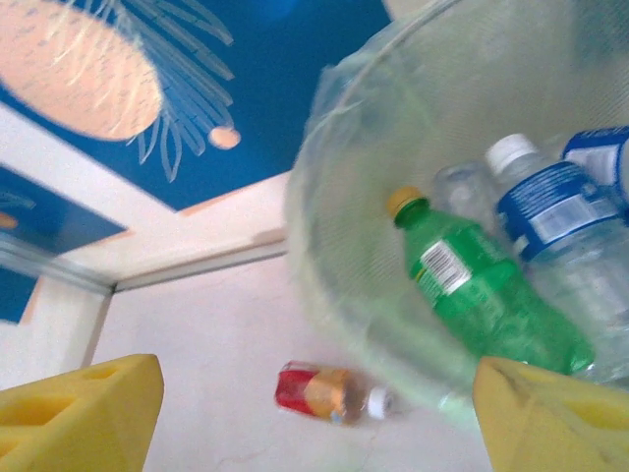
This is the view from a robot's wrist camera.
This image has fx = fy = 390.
Horizontally in the image, the white cap at x=514, y=147 is, relative to the yellow cap at x=409, y=194, to the right.
The way the white cap at x=514, y=147 must go, vertically in the frame, to land at the white printed label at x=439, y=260 is down.
Seen from the camera, the offset of the green bottle at x=479, y=292 from the yellow cap at x=409, y=194 is 1.1 in right, 2.6 in down and 2.2 in back.
The gripper is, relative to the white printed label in this image, on the left.
